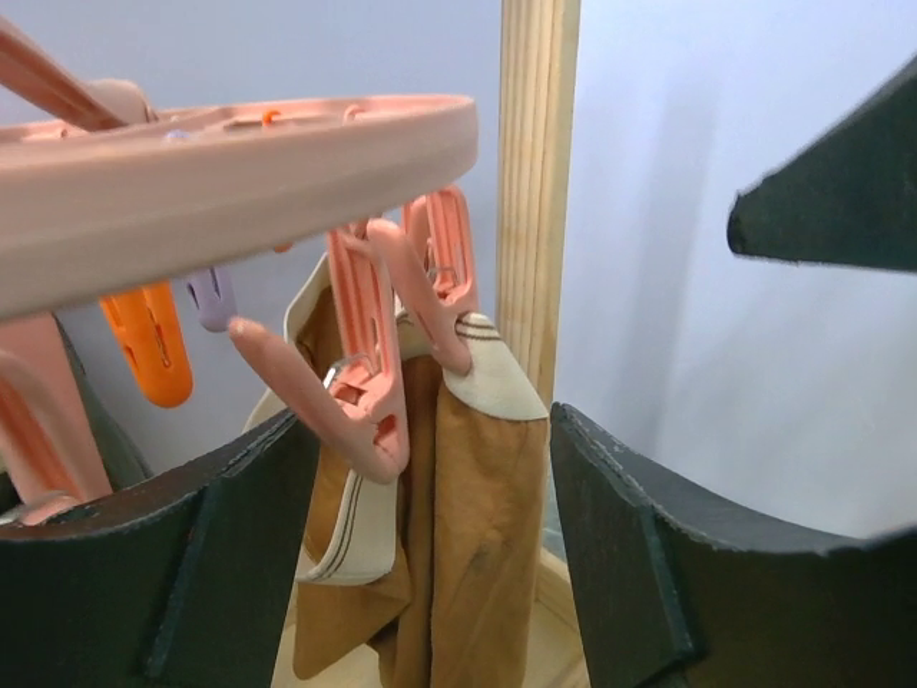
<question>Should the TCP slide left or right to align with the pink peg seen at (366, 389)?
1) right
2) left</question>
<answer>2)</answer>
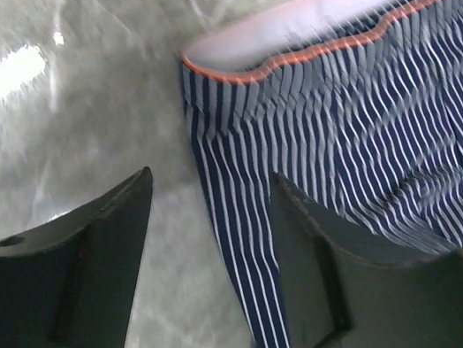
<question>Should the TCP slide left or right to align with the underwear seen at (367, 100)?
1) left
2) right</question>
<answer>2)</answer>
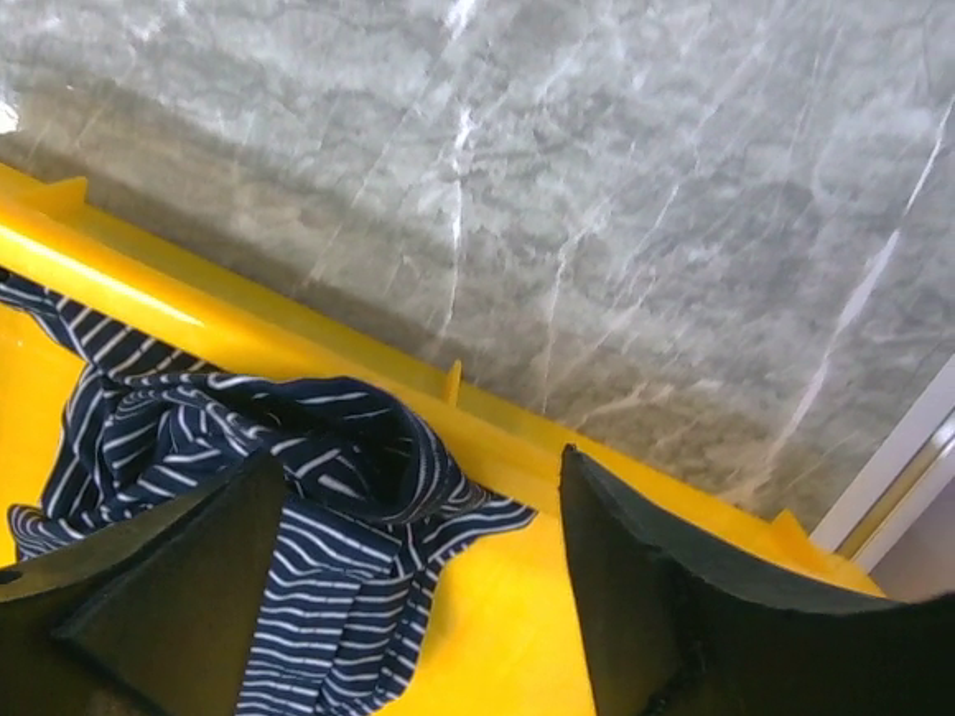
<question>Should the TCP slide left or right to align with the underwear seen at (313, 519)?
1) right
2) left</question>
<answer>2)</answer>
